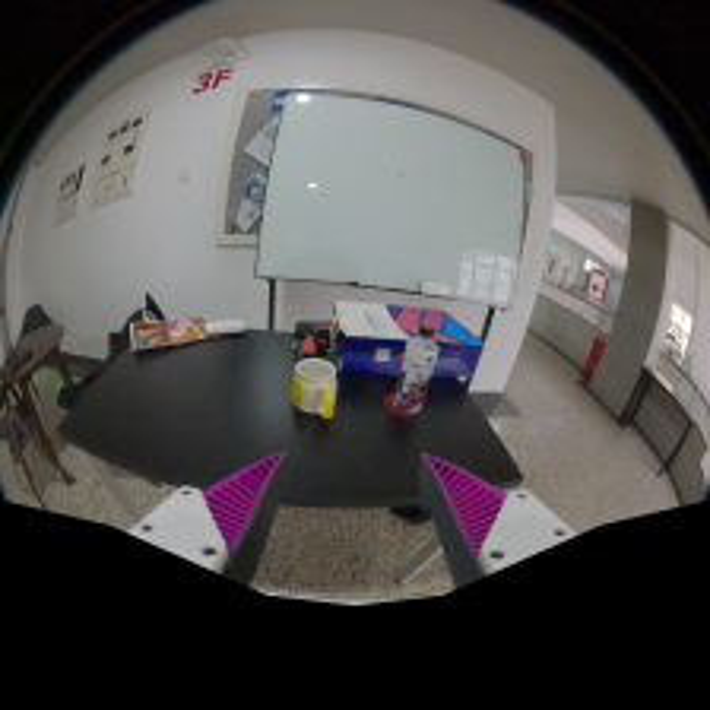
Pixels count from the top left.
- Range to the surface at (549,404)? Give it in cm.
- 217.7 centimetres
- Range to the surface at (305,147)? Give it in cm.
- 88.2 centimetres
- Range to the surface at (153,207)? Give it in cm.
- 116.5 centimetres
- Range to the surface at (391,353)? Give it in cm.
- 71.5 centimetres
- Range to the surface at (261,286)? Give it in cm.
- 151.1 centimetres
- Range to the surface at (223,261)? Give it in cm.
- 141.1 centimetres
